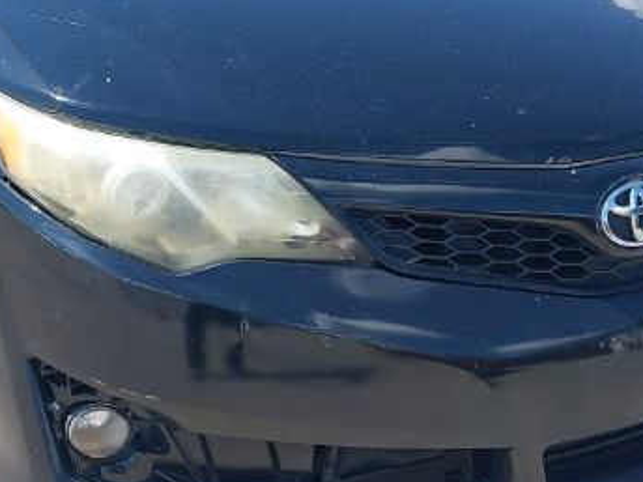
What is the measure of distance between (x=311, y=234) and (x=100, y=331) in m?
0.39

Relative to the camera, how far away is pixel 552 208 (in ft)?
8.18

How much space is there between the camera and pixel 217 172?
2.42 meters

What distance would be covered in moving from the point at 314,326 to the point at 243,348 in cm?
12

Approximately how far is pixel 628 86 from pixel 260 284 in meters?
0.85

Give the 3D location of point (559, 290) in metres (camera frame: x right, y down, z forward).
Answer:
(0.40, 0.08, 2.51)

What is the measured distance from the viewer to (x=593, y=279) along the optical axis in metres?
2.54

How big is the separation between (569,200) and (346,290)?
0.42 metres

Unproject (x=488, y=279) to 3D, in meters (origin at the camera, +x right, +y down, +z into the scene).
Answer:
(0.28, 0.06, 2.47)

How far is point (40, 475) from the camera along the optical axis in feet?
8.25

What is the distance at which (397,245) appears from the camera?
245cm

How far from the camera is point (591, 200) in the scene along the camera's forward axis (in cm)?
253

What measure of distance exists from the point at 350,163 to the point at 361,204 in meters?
0.08

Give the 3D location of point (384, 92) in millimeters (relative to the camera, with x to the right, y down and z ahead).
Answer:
(112, -267, 2609)

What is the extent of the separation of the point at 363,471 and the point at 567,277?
48 centimetres

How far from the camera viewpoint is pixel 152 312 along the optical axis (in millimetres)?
2364

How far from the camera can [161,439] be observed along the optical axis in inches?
97.4

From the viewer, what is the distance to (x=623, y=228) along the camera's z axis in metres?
2.55
